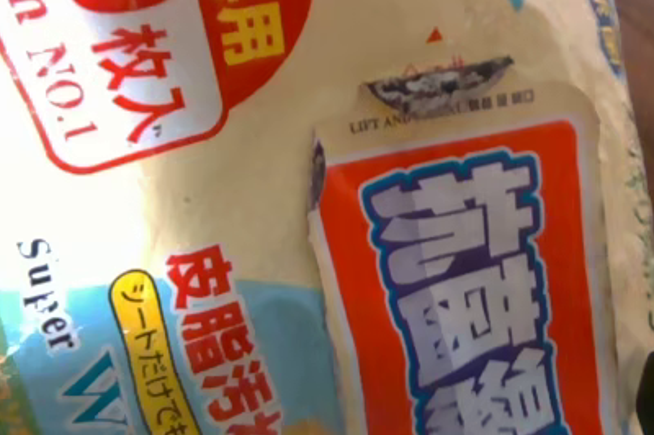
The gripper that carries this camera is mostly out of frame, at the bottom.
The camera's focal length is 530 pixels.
distance from fingertips to the packet near (89, 183) (cm): 6.0
